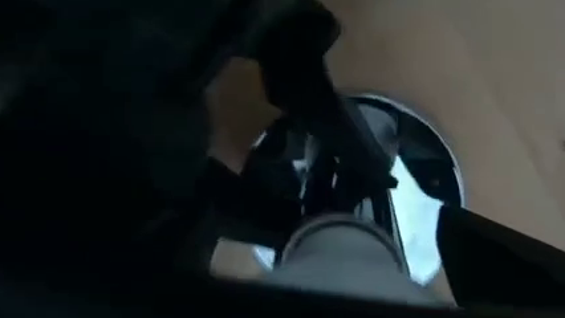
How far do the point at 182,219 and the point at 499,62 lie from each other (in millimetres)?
154

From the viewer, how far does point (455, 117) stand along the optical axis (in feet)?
0.617

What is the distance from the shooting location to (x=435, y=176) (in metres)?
0.192

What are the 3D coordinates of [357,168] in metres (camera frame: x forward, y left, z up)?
(0.149, -0.026, -0.003)

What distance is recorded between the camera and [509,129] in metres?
0.186

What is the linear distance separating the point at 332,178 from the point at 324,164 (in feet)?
0.034

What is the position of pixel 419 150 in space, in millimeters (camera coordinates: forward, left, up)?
(191, -61, 4)

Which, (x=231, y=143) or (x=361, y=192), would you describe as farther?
(x=231, y=143)

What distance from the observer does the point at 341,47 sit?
18.9 centimetres

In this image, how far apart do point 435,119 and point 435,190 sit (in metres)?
0.032

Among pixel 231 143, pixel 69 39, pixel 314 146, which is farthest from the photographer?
pixel 231 143

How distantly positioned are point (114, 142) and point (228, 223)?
0.087 meters

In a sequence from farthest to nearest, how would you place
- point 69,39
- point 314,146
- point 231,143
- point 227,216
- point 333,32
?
point 231,143 → point 314,146 → point 227,216 → point 333,32 → point 69,39

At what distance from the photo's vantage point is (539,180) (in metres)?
0.189

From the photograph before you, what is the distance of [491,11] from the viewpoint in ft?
0.579

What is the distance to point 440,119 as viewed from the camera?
189 millimetres

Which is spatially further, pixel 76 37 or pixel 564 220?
pixel 564 220

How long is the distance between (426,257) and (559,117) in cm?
8.3

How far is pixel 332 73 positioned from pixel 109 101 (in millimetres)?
138

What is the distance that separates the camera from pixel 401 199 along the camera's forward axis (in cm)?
19.4

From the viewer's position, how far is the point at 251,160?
201 mm

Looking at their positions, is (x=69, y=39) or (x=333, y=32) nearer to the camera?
(x=69, y=39)

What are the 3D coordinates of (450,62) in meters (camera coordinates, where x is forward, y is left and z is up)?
(0.183, -0.072, 0.041)
